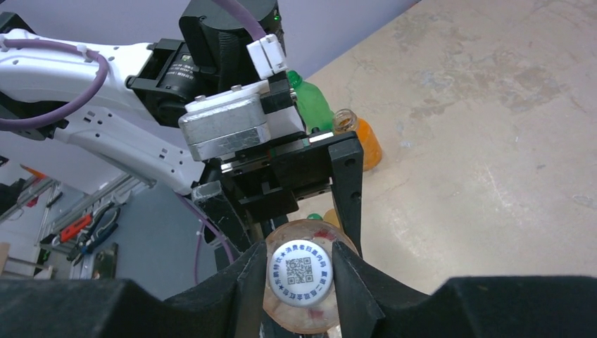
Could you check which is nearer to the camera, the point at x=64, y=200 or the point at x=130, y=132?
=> The point at x=130, y=132
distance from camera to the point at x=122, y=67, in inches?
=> 11.2 inches
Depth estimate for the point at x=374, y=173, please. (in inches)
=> 20.9 inches
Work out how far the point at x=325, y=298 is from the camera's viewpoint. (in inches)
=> 5.0 inches
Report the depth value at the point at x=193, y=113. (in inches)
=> 6.0 inches
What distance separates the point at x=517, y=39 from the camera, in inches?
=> 20.8 inches
